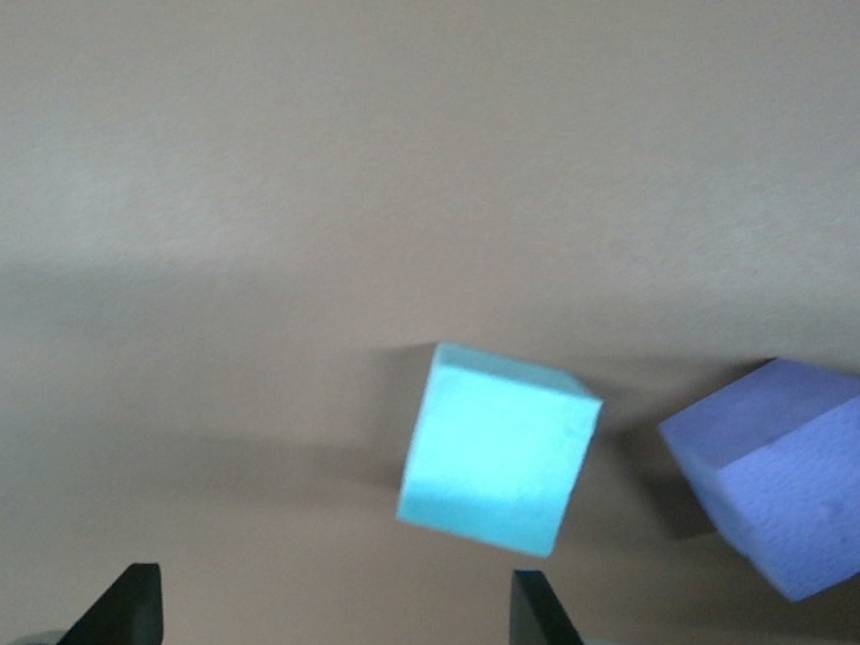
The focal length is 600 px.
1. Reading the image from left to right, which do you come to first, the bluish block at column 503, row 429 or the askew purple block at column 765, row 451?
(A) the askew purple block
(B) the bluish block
B
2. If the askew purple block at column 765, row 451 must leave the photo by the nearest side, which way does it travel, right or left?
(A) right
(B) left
A
